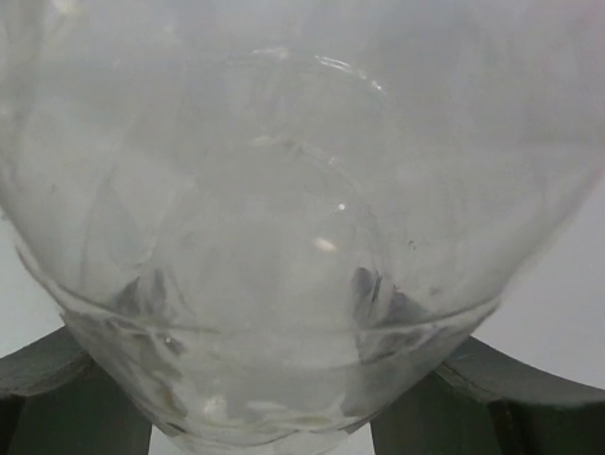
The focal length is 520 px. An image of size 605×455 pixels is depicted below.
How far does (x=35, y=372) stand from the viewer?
76 mm

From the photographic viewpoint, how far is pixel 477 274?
407 mm

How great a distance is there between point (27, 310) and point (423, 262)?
270 mm

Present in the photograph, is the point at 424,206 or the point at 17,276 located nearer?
the point at 17,276

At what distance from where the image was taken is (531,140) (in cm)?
48.5

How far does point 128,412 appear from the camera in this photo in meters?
0.105

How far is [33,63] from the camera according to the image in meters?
0.336

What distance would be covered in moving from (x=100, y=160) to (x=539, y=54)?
1.403 feet

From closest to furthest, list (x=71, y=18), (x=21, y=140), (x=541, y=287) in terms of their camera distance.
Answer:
(x=21, y=140) < (x=71, y=18) < (x=541, y=287)

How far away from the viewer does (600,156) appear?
514 mm

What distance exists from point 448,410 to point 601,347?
41.6cm

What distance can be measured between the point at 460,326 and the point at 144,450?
1.015ft

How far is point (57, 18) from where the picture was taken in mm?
353

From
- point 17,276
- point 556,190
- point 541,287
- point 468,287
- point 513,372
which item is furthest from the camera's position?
point 556,190

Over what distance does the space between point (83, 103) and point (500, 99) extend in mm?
360

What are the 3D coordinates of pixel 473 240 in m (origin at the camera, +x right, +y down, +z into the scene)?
(0.133, 0.010, 0.417)

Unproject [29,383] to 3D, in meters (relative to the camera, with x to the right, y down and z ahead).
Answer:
(-0.038, 0.022, 0.071)

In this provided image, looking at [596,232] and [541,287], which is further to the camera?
[596,232]

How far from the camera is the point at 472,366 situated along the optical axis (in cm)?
8.4

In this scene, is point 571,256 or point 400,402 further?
point 571,256

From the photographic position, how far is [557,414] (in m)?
0.048

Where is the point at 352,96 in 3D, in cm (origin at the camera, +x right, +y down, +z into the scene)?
(4.0, -10.5, 42.3)

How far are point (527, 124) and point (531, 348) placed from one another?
208 mm
